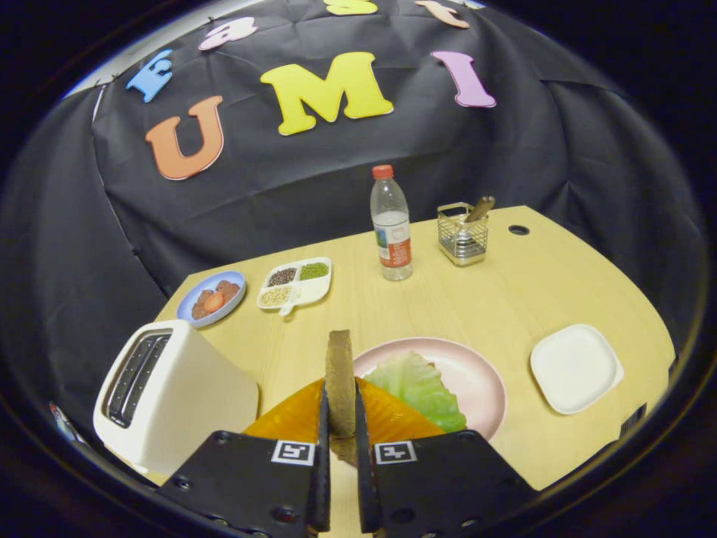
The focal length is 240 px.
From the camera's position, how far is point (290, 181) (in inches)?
27.01

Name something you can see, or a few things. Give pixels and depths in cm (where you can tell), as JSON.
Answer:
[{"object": "wire basket", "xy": [463, 233]}, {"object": "white square tray", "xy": [575, 368]}, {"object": "white toaster", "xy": [172, 397], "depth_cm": 12.5}, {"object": "green lettuce leaf", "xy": [418, 388], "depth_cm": 21.6}, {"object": "blue plate", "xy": [212, 297], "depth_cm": 47.4}, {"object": "water bottle", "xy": [391, 224]}]

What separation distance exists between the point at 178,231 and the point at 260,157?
421mm

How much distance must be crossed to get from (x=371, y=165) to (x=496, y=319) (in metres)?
0.612

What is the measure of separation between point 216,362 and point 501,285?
0.455 meters

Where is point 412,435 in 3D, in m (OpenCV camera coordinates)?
(0.023, 0.077, 0.073)

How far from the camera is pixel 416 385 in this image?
222 millimetres

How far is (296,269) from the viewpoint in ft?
1.788

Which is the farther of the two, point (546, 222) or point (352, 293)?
point (546, 222)

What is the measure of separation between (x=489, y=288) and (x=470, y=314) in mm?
82

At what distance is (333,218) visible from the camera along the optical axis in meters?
0.768

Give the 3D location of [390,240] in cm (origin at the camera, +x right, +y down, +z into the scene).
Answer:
(5.4, -5.6, 40.4)

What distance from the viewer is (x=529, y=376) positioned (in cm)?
21.4

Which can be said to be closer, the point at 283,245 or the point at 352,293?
the point at 352,293

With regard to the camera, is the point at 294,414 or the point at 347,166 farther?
the point at 347,166

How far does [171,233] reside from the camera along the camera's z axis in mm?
674

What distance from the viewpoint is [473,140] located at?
0.643m

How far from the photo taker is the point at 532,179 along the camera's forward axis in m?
0.716
